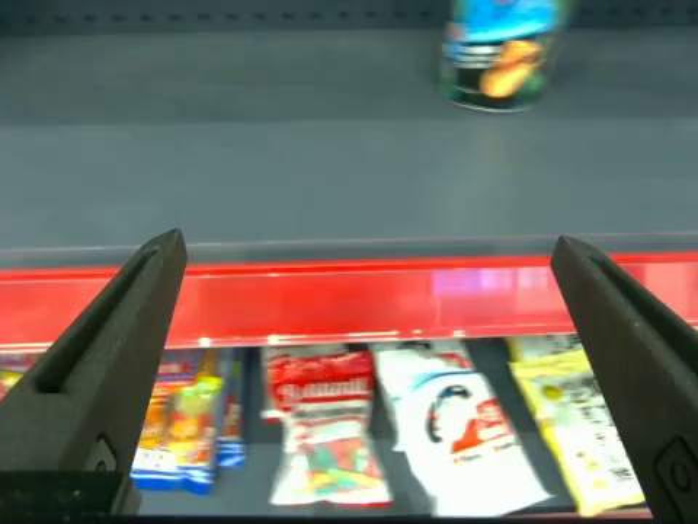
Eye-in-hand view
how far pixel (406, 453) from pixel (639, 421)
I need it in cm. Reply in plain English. Pixel (406, 453) and pixel (639, 421) are 47.9 centimetres apart.
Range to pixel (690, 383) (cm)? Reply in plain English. The z-distance from the camera to pixel (690, 383) is 8.4 centimetres.
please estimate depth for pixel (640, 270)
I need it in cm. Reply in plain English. The distance between the lens and pixel (640, 270) is 22.5 centimetres.
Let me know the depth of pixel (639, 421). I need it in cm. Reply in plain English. From the viewpoint of this photo, pixel (639, 421) is 9.5 centimetres away.
